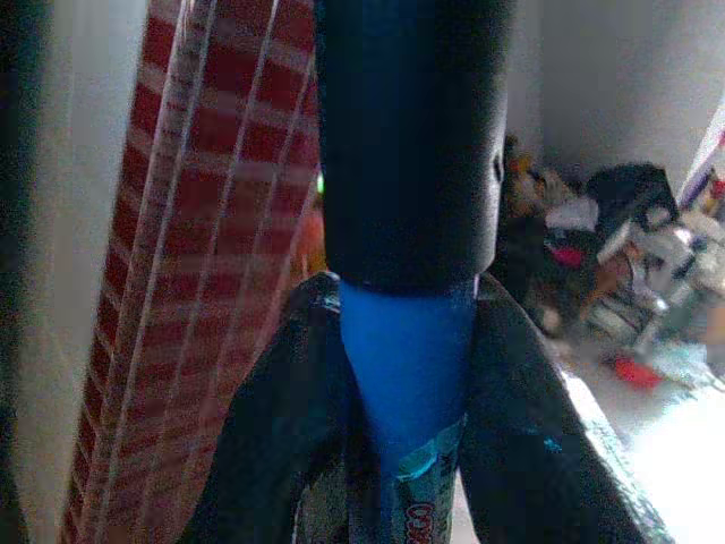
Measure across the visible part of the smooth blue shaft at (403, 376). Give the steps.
True size: about 1.6 cm
Edge pixels: (355, 377), (465, 376)
Size in pixels = sqrt((465 - 355)^2 + (377 - 376)^2) = 110 px
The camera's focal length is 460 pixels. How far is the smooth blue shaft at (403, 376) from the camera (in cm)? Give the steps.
Distance from the camera = focal length * true size / size in pixels = 460 * 1.6 / 110 = 6.7 cm
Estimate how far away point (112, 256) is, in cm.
41.3
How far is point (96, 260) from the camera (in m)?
0.445
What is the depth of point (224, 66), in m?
0.353
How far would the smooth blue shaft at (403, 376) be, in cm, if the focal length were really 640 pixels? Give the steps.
Distance from the camera = focal length * true size / size in pixels = 640 * 1.6 / 110 = 9.3 cm
